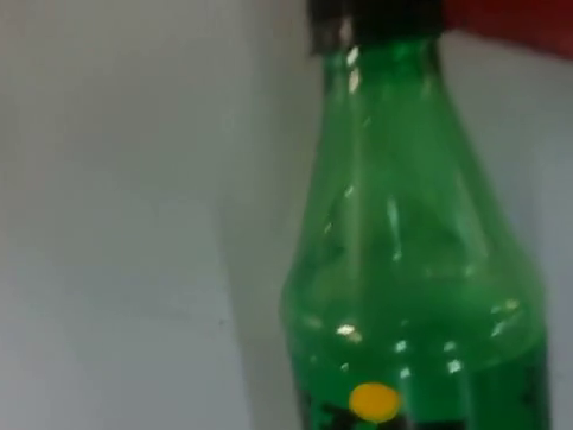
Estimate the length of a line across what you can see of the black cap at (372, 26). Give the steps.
Real size ~ 3.0 cm
Opposite edges: (311, 26), (444, 26)
Size in the image = 444 - 311 = 133 px
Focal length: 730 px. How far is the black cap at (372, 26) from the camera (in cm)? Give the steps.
Depth = focal length * real size / size in the image = 730 * 3.0 / 133 = 16.5 cm
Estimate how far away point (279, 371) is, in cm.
21.3
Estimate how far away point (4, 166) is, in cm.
19.1
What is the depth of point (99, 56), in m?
0.186
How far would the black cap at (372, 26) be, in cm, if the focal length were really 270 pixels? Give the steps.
Depth = focal length * real size / size in the image = 270 * 3.0 / 133 = 6.1 cm
